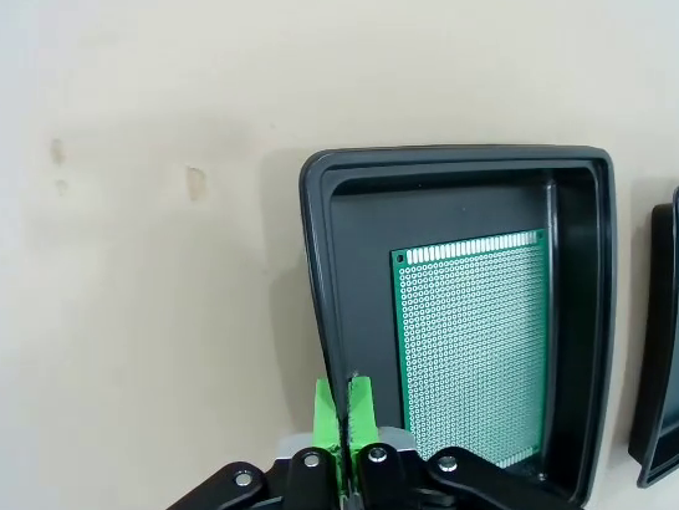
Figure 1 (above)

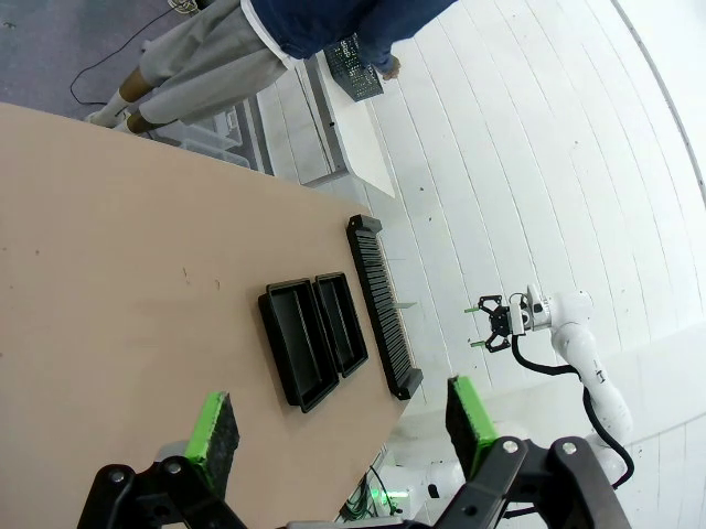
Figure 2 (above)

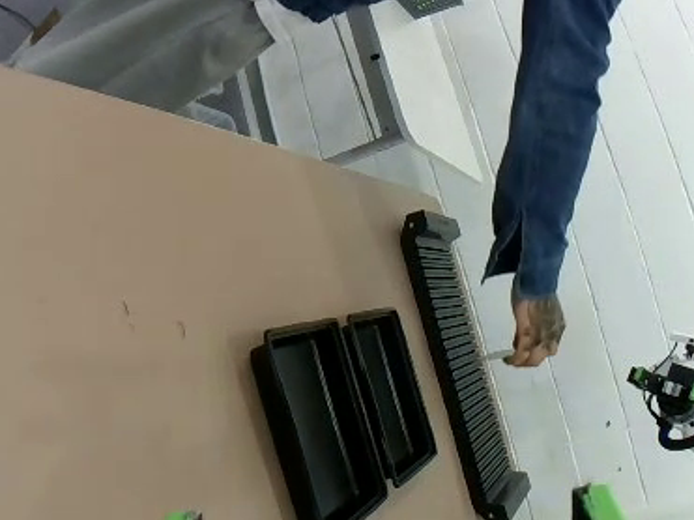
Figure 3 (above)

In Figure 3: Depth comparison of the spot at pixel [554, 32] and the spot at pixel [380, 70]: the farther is the spot at pixel [380, 70].
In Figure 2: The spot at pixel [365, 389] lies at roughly 0.830 metres from the camera.
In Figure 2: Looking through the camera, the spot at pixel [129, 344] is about 0.337 metres away.
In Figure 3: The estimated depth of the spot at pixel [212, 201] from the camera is 0.587 metres.
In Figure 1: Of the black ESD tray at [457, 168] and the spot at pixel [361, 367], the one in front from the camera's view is the black ESD tray at [457, 168].
